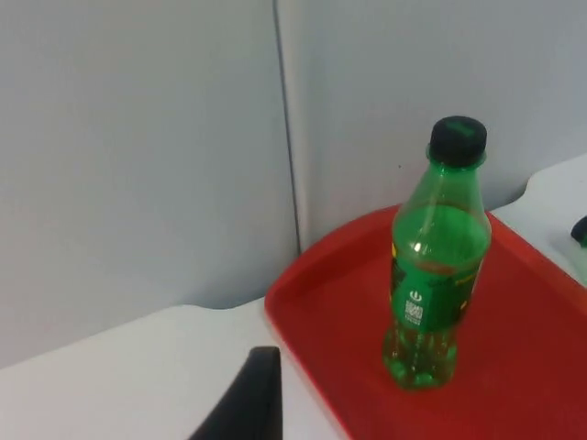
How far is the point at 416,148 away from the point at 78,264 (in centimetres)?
31.7

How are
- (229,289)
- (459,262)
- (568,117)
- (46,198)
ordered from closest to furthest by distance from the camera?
(459,262), (46,198), (229,289), (568,117)

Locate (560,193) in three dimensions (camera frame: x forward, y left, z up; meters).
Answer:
(0.612, -0.284, 0.039)

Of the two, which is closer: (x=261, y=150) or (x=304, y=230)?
(x=261, y=150)

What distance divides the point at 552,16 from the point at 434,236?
283mm

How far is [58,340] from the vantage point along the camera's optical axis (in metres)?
0.505

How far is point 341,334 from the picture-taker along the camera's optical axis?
1.637 feet

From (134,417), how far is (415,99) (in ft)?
1.164

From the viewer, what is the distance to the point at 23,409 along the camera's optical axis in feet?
1.549

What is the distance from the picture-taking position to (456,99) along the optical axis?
1.676ft

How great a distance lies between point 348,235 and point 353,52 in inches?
7.15

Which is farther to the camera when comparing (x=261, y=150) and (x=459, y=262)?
(x=261, y=150)

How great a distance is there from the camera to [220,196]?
472mm

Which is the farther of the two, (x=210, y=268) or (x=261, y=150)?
(x=210, y=268)

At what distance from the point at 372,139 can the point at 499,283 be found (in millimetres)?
180

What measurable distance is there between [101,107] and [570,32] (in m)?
0.415

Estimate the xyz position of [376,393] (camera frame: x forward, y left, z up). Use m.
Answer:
(0.456, -0.064, -0.132)

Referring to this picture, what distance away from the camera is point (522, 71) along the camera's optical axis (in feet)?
1.716

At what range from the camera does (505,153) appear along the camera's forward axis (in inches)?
23.43

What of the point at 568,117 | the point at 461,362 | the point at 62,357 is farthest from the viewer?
the point at 568,117

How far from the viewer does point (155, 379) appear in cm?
48.2

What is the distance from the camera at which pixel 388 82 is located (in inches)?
18.30

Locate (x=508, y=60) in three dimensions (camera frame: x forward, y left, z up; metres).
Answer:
(0.506, -0.188, 0.151)
